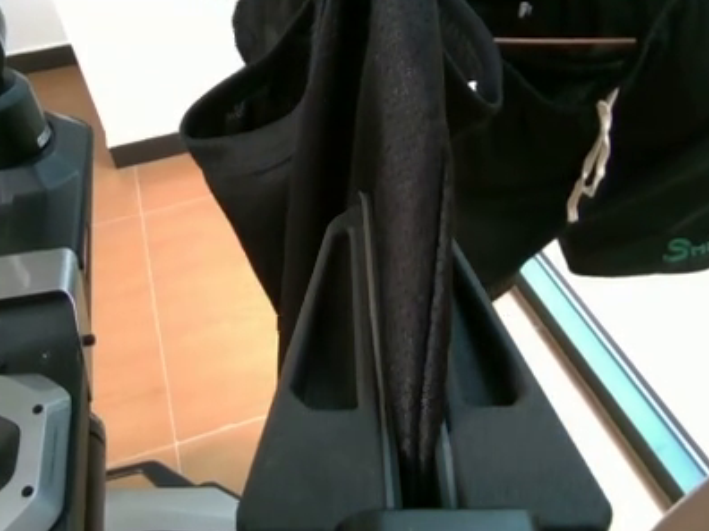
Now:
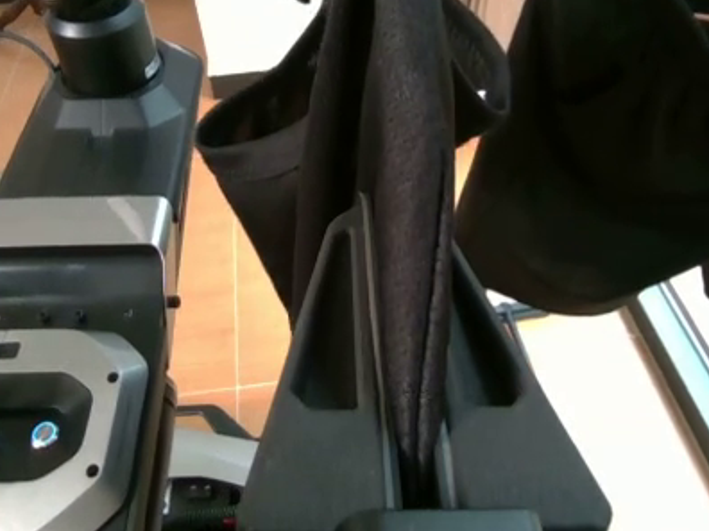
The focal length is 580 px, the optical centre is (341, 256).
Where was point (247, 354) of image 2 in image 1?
[181, 409]
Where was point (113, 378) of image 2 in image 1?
[38, 409]
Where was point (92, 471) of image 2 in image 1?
[27, 491]
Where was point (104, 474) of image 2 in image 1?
[40, 492]
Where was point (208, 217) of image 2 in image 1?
[122, 283]
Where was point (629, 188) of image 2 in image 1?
[479, 187]
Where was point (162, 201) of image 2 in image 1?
[67, 252]
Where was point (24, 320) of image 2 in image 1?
out of view
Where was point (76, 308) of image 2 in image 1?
out of view
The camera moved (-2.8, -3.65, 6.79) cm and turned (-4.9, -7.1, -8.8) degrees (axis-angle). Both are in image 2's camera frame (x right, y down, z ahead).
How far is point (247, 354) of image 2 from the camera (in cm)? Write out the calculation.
In image 1: (181, 409)
Lens distortion: small
Corrected for the turn = (181, 409) rotated by (4.9, 7.1, 8.8) degrees = (241, 334)
Parallax in y = 334 - 354 = -20 px
Pixels from centre = 334 - 256 = 78 px
Depth = (focal length · move down - pixels from centre · move ahead) / parallax = (580 · (-3.65) - 78 · 6.79) / (-20) = (-2117 - 529.62) / (-20) = -2646.62 / (-20) = 132.3 cm
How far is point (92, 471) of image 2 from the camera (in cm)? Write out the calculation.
In image 1: (27, 491)
Lens distortion: small
Corrected for the turn = (27, 491) rotated by (4.9, 7.1, 8.8) degrees = (96, 383)
Parallax in y = 383 - 471 = -88 px
Pixels from centre = 383 - 256 = 127 px
Depth = (focal length · move down - pixels from centre · move ahead) / parallax = (580 · (-3.65) - 127 · 6.79) / (-88) = (-2117 - 862.33) / (-88) = -2979.33 / (-88) = 33.9 cm
